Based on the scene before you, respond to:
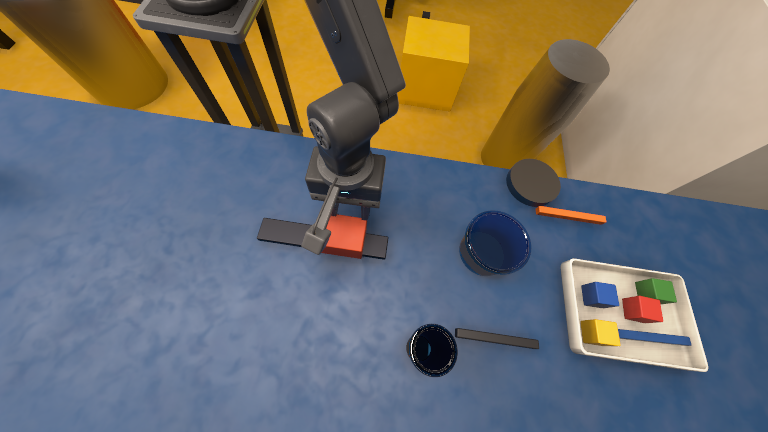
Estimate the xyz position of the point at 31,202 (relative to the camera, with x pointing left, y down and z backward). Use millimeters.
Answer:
(599, -23, -496)

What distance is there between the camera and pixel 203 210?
513 mm

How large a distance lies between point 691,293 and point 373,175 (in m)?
0.614

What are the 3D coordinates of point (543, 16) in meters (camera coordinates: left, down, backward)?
(-1.158, -1.448, -2.115)

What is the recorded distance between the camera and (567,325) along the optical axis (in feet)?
1.565

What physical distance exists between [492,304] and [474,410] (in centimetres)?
15.7

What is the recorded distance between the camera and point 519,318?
0.481m

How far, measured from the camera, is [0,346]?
411 mm

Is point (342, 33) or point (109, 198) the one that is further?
point (109, 198)

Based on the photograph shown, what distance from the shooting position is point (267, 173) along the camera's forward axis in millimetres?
552

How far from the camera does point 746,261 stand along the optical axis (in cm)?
55.5

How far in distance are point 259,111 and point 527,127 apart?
1025 mm

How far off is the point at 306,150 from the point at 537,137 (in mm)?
1041

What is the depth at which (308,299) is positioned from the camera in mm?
467

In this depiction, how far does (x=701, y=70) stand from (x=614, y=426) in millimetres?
1166

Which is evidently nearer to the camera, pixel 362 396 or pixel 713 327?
pixel 362 396

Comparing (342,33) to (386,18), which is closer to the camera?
(342,33)

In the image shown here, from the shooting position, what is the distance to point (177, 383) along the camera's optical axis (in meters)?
0.409

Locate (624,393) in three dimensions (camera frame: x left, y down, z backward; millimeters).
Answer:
(-369, 273, -448)

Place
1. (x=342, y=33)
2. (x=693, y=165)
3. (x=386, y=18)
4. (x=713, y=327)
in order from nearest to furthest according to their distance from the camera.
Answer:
(x=342, y=33), (x=713, y=327), (x=693, y=165), (x=386, y=18)

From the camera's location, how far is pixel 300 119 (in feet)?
5.179

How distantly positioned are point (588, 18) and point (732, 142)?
6.183 ft

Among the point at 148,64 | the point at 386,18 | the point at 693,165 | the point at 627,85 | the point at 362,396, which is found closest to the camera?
the point at 362,396
